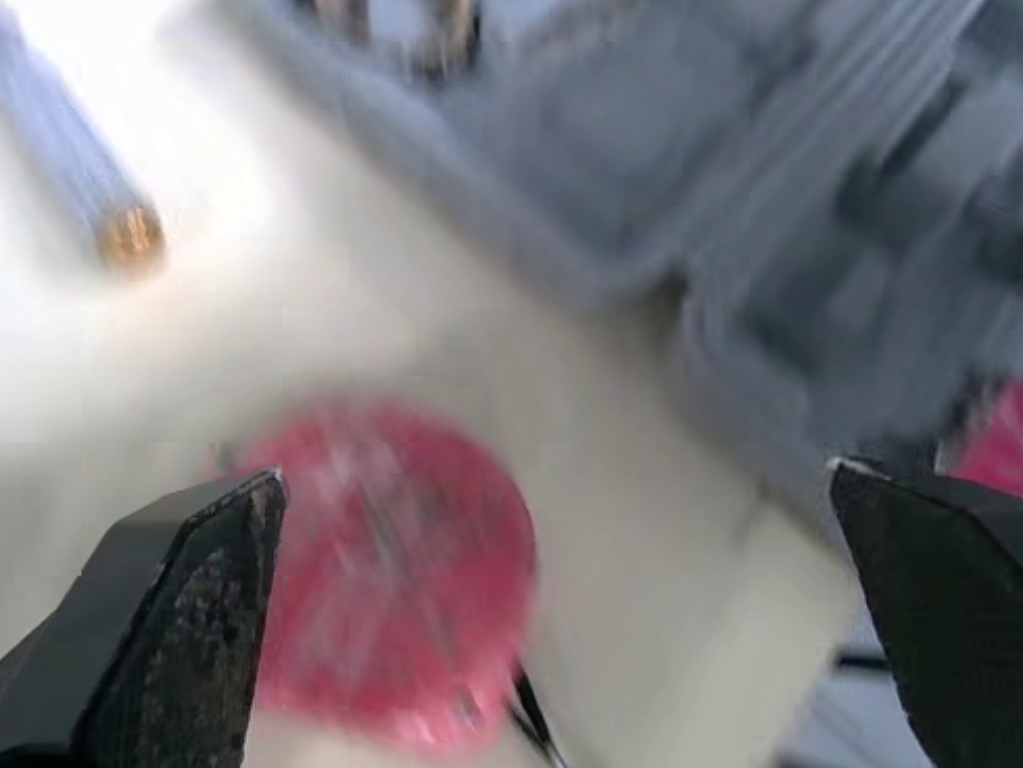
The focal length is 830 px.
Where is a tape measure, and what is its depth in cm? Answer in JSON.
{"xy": [378, 574], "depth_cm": 14.1}
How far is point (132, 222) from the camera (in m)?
0.159
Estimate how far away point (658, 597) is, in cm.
16.1
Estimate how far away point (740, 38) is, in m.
0.217
